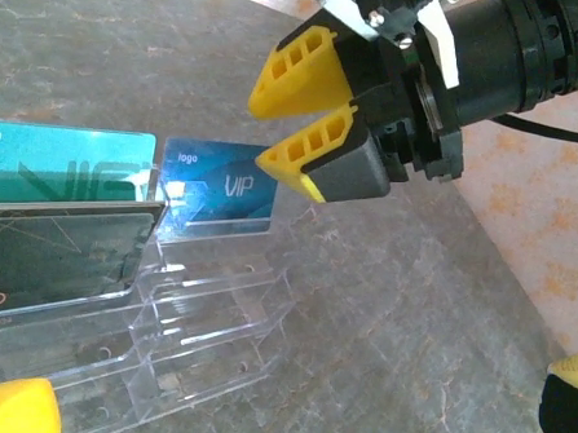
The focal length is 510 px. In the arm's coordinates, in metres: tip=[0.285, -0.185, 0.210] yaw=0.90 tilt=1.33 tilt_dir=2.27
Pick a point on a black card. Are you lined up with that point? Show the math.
Black card: at (35, 266)
Going straight down, the gripper lands: below the image
Offset right in the image ≈ -0.042 m
Offset up in the image ≈ 0.092 m
Image right, in the arm's axes = (cos(yaw), sin(yaw)) = (cos(0.90), sin(0.90)) = (0.622, 0.783)
Image up, in the arm's axes = (-sin(yaw), cos(yaw)) = (-0.783, 0.622)
Move = offset right · image right + offset up · image up = -0.042 · (0.622, 0.783) + 0.092 · (-0.783, 0.622) = (-0.098, 0.024) m
Target = tip + move = (0.285, -0.185) + (-0.098, 0.024) = (0.187, -0.161) m
Distance to move = √((-0.098)² + 0.024²) = 0.101 m
Lined up (within 0.02 m)? 0.101 ≥ 0.02, so no
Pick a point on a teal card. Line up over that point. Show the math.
Teal card: at (42, 149)
Going straight down, the gripper lands: below the image
Offset right in the image ≈ -0.062 m
Offset up in the image ≈ 0.125 m
Image right, in the arm's axes = (cos(yaw), sin(yaw)) = (cos(0.90), sin(0.90)) = (0.622, 0.783)
Image up, in the arm's axes = (-sin(yaw), cos(yaw)) = (-0.783, 0.622)
Move = offset right · image right + offset up · image up = -0.062 · (0.622, 0.783) + 0.125 · (-0.783, 0.622) = (-0.136, 0.029) m
Target = tip + move = (0.285, -0.185) + (-0.136, 0.029) = (0.149, -0.156) m
Distance to move = √((-0.136)² + 0.029²) = 0.139 m
Lined up before the move (within 0.02 m)? 0.139 ≥ 0.02, so no
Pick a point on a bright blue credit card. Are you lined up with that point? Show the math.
Bright blue credit card: at (217, 188)
Going straight down, the gripper lands: below the image
Offset right in the image ≈ 0.025 m
Offset up in the image ≈ 0.172 m
Image right, in the arm's axes = (cos(yaw), sin(yaw)) = (cos(0.90), sin(0.90)) = (0.622, 0.783)
Image up, in the arm's axes = (-sin(yaw), cos(yaw)) = (-0.783, 0.622)
Move = offset right · image right + offset up · image up = 0.025 · (0.622, 0.783) + 0.172 · (-0.783, 0.622) = (-0.119, 0.127) m
Target = tip + move = (0.285, -0.185) + (-0.119, 0.127) = (0.166, -0.058) m
Distance to move = √((-0.119)² + 0.127²) = 0.174 m
Lined up (within 0.02 m)? 0.174 ≥ 0.02, so no
